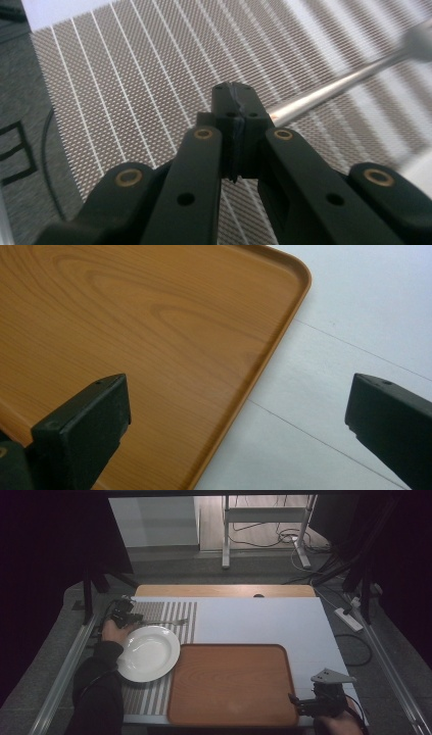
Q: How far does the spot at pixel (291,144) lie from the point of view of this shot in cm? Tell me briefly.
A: Approximately 7 centimeters.
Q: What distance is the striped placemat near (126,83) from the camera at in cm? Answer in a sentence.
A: That's 12 centimeters.
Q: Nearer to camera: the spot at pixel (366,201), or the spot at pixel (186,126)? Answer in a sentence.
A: The spot at pixel (366,201) is the nearer one.
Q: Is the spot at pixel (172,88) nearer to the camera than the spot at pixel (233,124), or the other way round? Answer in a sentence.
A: The spot at pixel (233,124) is the nearer one.
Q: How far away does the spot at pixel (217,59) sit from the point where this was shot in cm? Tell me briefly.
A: Approximately 13 centimeters.
